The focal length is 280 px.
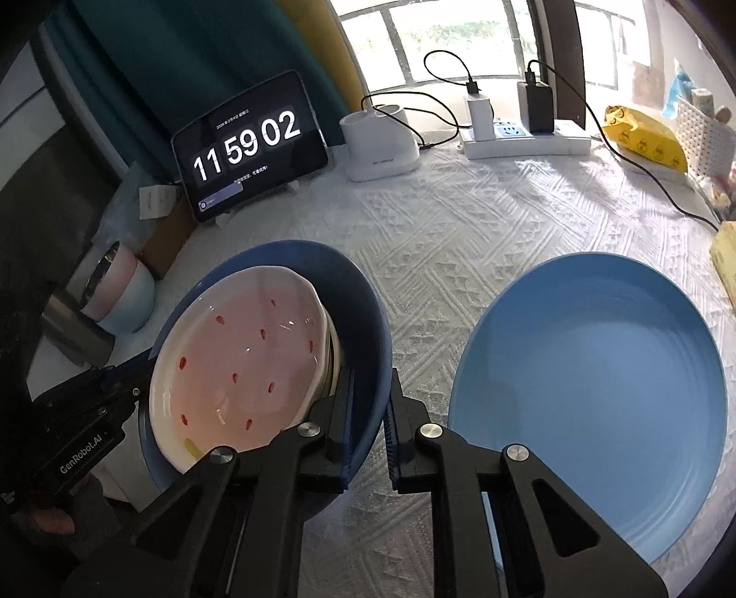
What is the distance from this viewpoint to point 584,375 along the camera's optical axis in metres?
0.129

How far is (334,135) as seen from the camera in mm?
406

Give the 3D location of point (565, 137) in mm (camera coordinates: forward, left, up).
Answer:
(249, -257, 210)

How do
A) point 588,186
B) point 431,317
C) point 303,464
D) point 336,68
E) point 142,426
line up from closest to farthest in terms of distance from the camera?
1. point 303,464
2. point 142,426
3. point 431,317
4. point 588,186
5. point 336,68

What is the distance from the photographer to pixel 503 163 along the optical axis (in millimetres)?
284

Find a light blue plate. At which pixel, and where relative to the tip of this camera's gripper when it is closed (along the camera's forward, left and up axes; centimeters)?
[592,392], offset (-0.7, -13.6, -1.8)

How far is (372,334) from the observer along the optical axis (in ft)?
0.406

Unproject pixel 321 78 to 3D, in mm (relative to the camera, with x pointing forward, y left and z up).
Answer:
(314, 62, 323)

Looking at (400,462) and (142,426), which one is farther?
(142,426)

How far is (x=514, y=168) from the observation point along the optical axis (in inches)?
10.77

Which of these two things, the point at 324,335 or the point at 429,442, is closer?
the point at 429,442

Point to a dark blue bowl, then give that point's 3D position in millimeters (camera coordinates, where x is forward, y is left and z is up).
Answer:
[364,294], at (131, 0, 3)

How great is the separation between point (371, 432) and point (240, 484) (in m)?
0.047

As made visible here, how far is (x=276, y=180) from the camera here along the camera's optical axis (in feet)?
1.251

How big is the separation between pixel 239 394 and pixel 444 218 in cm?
23.3

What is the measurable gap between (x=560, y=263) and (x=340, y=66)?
386 mm

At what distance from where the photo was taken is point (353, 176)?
1.138 ft

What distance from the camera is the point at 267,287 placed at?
159mm

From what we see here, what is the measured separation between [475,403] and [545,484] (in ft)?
0.255

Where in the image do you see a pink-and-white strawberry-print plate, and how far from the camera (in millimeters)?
[238,359], 168 millimeters
